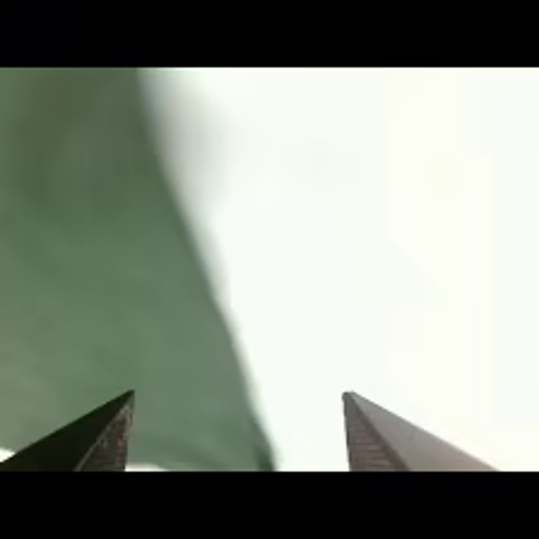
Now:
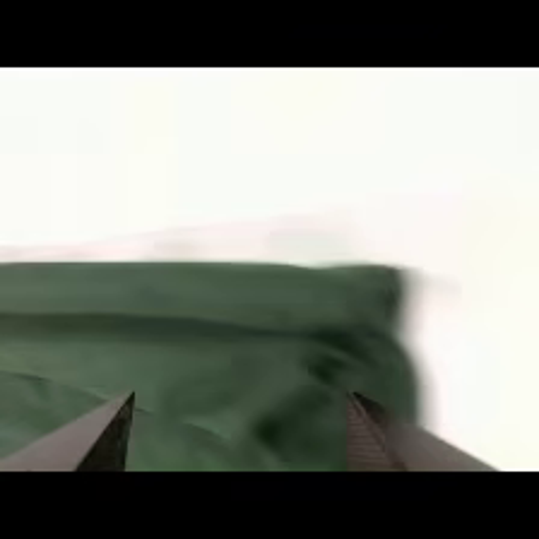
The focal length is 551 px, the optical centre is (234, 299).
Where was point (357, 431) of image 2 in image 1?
on the gripper
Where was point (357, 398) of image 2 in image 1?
on the gripper
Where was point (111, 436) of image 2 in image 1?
on the gripper
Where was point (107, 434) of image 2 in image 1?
on the gripper
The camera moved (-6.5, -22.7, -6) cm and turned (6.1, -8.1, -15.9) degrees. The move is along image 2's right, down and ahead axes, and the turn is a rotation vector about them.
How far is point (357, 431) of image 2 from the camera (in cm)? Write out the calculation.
In image 1: it moves with the camera, so can't triangulate
Depth by eye: about 17.9 cm
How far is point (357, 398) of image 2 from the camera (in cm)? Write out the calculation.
In image 1: it moves with the camera, so can't triangulate
Depth by eye: about 18.6 cm
